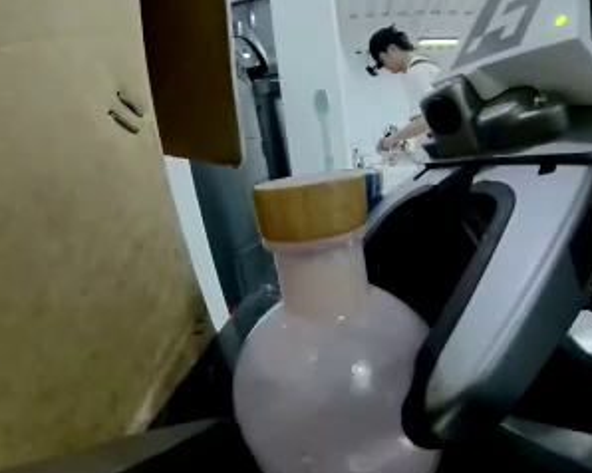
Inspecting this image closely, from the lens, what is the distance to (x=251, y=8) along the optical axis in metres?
4.986

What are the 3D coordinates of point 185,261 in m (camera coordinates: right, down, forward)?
(-0.062, 0.013, 0.167)

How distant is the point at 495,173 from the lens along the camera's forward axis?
9.7cm

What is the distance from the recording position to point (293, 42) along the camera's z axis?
1123mm

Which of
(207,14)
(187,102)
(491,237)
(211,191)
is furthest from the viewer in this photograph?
(211,191)

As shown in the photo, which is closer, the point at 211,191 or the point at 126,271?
the point at 126,271

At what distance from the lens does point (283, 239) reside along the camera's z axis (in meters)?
0.073

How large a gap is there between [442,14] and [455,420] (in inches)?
206.72

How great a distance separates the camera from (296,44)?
1.121 m

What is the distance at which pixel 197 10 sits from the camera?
0.160m

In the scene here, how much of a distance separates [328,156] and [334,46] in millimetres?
441

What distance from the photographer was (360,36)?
4.565 meters

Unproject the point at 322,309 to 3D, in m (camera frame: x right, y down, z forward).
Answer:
(0.007, 0.019, 0.076)

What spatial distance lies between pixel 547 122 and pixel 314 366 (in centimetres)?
11.1

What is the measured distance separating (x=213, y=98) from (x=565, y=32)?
207mm

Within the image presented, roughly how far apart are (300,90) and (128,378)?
1242 mm

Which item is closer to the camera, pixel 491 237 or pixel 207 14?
pixel 491 237

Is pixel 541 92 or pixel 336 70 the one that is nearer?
pixel 541 92

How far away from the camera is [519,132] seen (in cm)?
9.1

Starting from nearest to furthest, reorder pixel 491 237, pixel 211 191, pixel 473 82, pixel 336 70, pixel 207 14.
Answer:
1. pixel 491 237
2. pixel 473 82
3. pixel 207 14
4. pixel 211 191
5. pixel 336 70

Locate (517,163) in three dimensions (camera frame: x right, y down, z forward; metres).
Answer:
(0.080, -0.029, 0.091)

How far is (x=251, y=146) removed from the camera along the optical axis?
935 millimetres

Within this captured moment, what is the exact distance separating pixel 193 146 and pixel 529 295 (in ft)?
0.851
